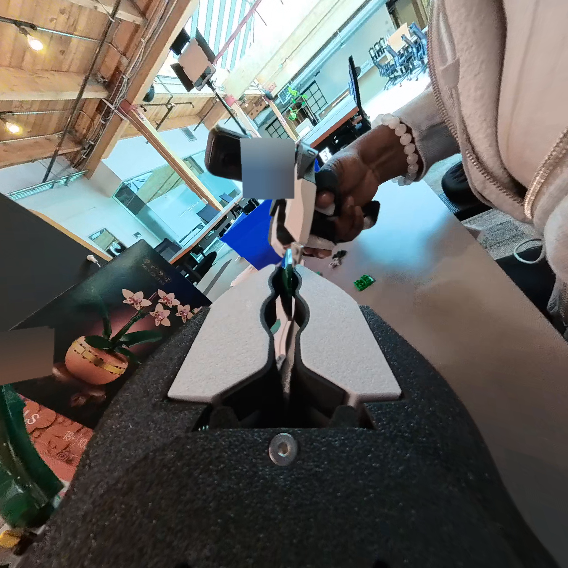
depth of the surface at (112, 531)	40 millimetres
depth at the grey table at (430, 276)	199 millimetres
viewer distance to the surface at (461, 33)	136 millimetres
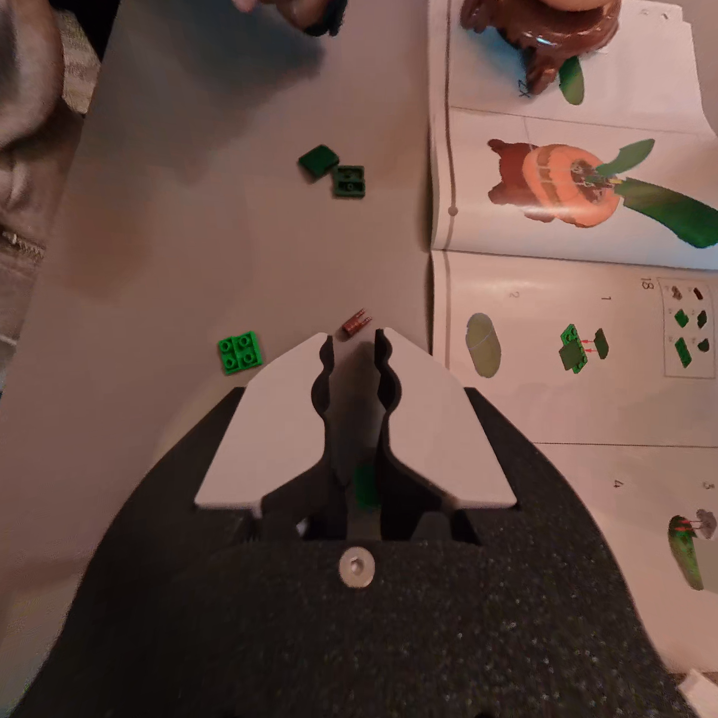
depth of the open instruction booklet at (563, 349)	156 millimetres
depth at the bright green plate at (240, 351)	142 millimetres
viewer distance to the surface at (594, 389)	154 millimetres
